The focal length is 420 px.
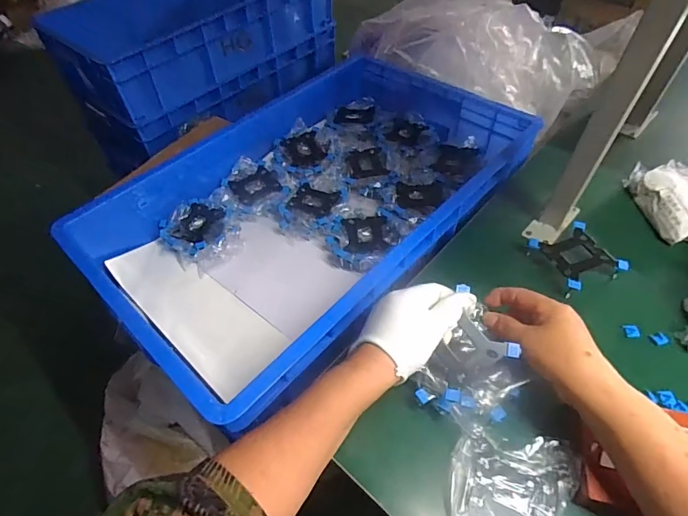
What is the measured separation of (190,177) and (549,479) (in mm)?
673

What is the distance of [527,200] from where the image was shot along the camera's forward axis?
64.3cm

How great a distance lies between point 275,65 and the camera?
44.51 inches

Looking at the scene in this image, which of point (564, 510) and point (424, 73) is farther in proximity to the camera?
point (424, 73)

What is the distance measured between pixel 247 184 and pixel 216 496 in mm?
506

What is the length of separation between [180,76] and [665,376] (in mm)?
1017

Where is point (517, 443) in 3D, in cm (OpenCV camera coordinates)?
(17.5, 18.9, 44.1)

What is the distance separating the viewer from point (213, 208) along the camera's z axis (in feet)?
2.243

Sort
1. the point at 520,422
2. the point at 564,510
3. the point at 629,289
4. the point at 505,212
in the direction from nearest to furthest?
the point at 564,510
the point at 520,422
the point at 629,289
the point at 505,212

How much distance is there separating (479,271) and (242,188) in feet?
1.330

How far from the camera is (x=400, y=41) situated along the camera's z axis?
2.825 feet

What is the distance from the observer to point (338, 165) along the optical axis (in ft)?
2.442

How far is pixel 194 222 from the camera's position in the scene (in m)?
0.663

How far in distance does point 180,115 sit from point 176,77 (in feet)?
0.277

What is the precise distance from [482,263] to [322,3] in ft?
3.124

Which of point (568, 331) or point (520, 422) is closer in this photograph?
point (568, 331)

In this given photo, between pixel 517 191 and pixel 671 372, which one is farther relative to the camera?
pixel 517 191

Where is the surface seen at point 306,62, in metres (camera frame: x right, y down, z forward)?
(-0.111, -0.565, 1.219)

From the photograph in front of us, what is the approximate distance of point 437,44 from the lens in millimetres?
829

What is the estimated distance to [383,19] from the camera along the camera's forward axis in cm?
95.2

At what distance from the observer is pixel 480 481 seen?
410 mm

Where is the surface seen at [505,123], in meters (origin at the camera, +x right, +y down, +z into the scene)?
(0.267, -0.225, 0.723)

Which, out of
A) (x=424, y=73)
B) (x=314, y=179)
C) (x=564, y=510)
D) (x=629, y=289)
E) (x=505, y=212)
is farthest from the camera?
(x=424, y=73)
